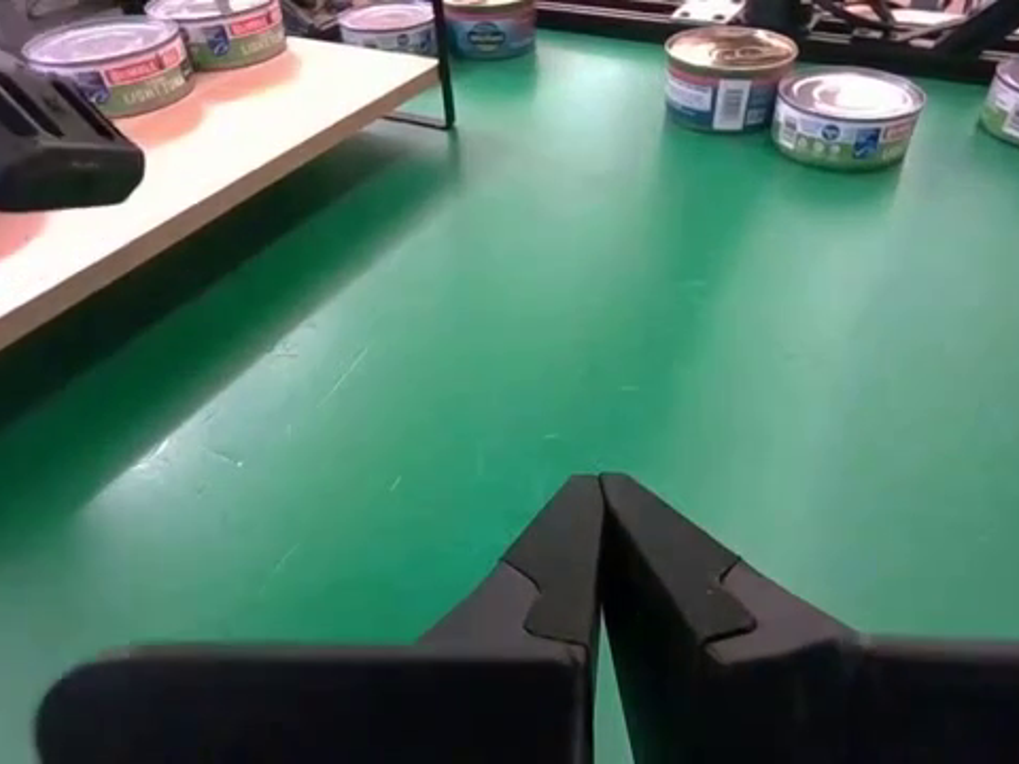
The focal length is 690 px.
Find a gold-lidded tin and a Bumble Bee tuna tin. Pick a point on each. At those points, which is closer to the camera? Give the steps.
Gold-lidded tin: at (733, 62), depth ≈ 44.0 cm
Bumble Bee tuna tin: at (119, 56), depth ≈ 39.9 cm
Compare the depths: 39.9 < 44.0
Answer: Bumble Bee tuna tin
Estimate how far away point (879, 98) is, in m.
0.412
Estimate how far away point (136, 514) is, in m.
0.246
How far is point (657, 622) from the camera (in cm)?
7.1
